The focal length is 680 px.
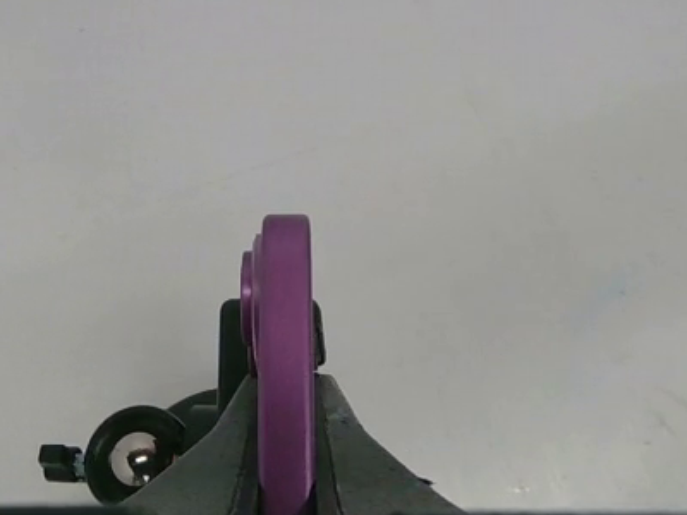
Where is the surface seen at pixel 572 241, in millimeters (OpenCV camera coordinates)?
(125, -8, 377)

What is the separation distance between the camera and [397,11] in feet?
1.472

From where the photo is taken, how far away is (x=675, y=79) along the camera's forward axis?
0.424 meters

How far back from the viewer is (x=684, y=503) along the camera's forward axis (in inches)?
12.50

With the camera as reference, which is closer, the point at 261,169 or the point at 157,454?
the point at 157,454

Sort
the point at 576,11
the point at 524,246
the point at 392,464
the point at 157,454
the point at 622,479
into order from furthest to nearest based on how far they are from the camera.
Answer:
the point at 576,11 → the point at 524,246 → the point at 622,479 → the point at 157,454 → the point at 392,464

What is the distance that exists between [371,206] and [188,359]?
13.3 cm

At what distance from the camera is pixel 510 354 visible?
1.146 feet

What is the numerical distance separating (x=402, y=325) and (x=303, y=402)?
0.875ft

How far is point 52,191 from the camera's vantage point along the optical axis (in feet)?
1.288

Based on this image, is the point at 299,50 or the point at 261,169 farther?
the point at 299,50

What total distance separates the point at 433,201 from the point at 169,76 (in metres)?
0.185

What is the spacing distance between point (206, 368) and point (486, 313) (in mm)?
150

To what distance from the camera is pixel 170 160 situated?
40.1 centimetres

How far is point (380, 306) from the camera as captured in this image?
1.183 feet

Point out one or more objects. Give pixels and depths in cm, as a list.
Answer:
- phone [287, 284]: 10.0 cm

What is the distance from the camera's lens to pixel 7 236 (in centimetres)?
38.0

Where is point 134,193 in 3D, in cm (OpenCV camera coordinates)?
(-12.2, -3.8, 39.2)
